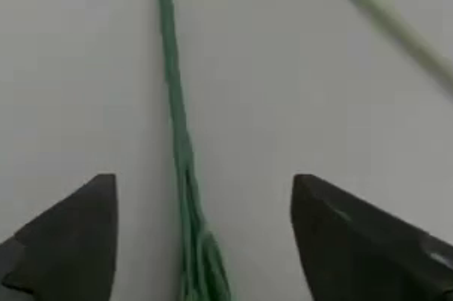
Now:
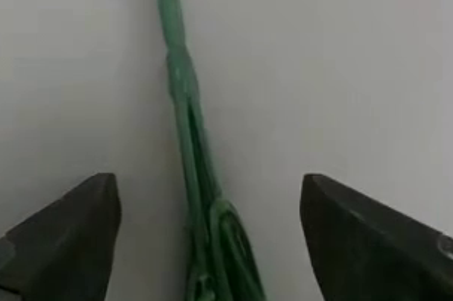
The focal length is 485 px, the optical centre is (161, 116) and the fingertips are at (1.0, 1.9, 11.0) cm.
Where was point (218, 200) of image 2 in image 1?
[203, 230]
